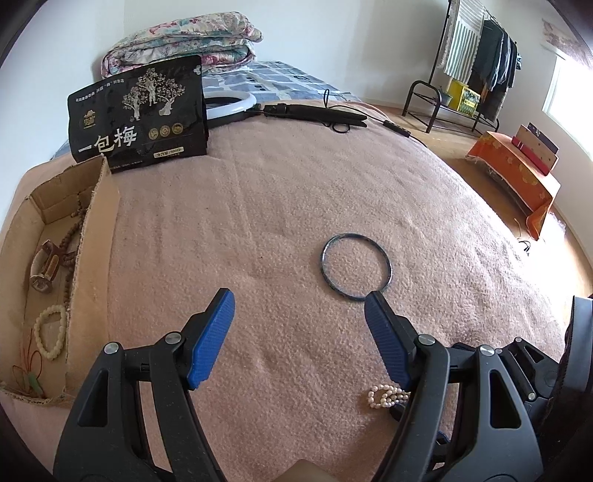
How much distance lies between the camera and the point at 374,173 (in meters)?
0.31

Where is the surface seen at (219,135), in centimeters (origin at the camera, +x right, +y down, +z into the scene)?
(-13.2, -16.8, 35.0)

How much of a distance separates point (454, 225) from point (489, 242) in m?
0.07

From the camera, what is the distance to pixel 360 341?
0.16 m

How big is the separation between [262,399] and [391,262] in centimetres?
16.8

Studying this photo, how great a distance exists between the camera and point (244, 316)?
6.42 inches

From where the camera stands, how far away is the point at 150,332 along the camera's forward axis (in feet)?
0.46

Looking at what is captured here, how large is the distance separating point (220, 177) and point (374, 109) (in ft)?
1.69

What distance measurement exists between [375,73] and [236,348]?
210.7 centimetres

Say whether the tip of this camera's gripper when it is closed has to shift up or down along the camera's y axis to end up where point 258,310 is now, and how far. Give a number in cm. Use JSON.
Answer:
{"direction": "down", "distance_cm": 2.4}

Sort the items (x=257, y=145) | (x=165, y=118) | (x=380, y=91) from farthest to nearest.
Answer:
(x=380, y=91)
(x=257, y=145)
(x=165, y=118)

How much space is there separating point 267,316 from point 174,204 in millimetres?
166

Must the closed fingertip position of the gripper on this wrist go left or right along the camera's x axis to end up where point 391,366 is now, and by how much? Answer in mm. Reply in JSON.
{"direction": "right", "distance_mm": 37}

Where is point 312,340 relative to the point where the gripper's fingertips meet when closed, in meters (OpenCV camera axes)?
(0.011, 0.044, 0.026)

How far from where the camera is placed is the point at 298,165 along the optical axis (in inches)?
12.00

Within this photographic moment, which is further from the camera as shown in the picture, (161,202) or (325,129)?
(325,129)

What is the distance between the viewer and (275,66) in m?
1.03

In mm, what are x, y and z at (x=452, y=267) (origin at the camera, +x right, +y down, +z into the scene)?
(177, 38, 215)

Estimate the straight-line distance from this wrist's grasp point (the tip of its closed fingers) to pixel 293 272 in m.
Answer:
0.06

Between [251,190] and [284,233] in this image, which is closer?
[284,233]

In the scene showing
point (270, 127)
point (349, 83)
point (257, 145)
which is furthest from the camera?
point (349, 83)

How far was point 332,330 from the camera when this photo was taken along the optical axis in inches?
6.40

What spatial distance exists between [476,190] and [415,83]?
1068mm

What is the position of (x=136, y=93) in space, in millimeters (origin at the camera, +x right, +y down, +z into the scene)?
(-224, -195, 214)

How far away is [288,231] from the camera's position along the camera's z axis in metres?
0.22

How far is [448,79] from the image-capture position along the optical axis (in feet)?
4.54

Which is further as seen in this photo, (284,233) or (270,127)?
(270,127)
